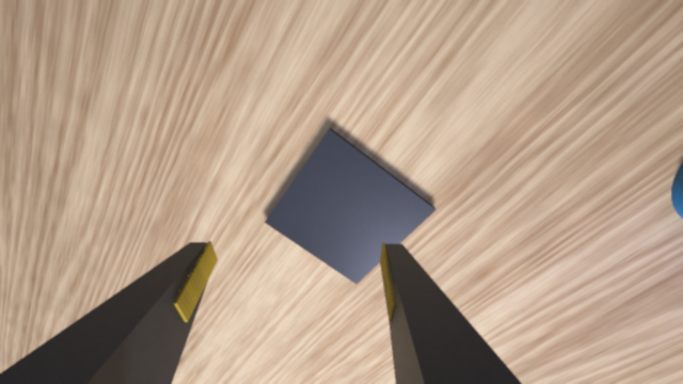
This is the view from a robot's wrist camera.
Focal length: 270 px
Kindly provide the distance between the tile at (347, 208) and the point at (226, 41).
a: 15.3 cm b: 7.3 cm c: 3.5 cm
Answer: a: 15.3 cm
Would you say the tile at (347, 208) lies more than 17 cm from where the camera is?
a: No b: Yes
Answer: b: Yes
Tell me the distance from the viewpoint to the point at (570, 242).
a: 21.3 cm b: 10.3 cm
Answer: a: 21.3 cm
